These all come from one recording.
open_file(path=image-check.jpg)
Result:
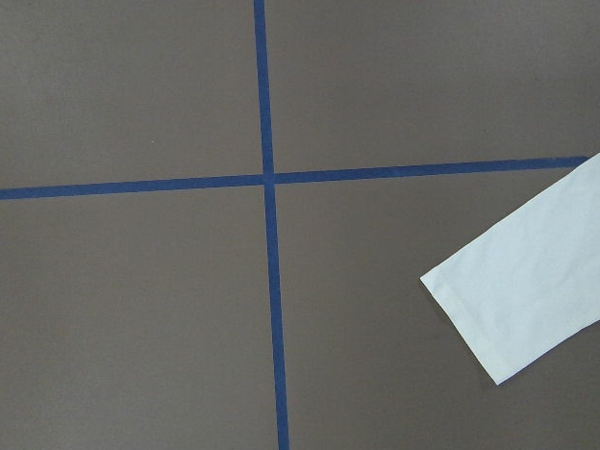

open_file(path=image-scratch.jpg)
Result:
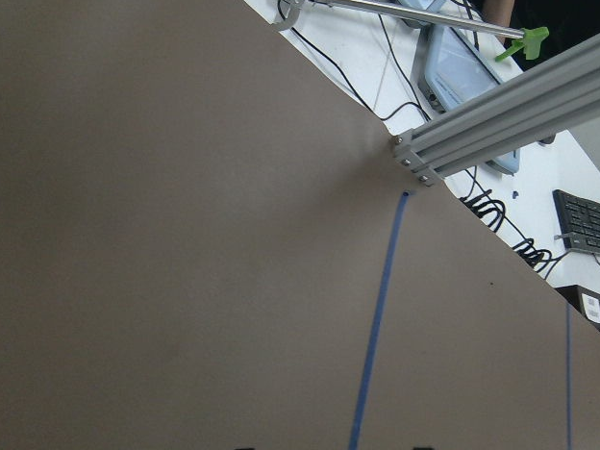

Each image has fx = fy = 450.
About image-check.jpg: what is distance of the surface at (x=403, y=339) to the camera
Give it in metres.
That's 0.411 meters.
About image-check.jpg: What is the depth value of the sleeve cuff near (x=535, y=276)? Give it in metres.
Close to 0.411 meters.
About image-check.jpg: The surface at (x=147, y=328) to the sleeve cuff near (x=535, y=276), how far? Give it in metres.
Roughly 0.361 meters in a straight line.
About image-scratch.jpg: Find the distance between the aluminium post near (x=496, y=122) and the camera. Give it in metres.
Somewhere near 0.424 meters.
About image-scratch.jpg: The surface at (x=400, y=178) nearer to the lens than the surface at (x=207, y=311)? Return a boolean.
False
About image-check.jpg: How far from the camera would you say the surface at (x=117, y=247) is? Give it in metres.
Depth: 0.414 meters.
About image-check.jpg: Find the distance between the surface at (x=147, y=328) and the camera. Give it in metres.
Roughly 0.412 meters.
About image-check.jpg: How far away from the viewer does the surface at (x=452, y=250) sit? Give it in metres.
About 0.414 meters from the camera.
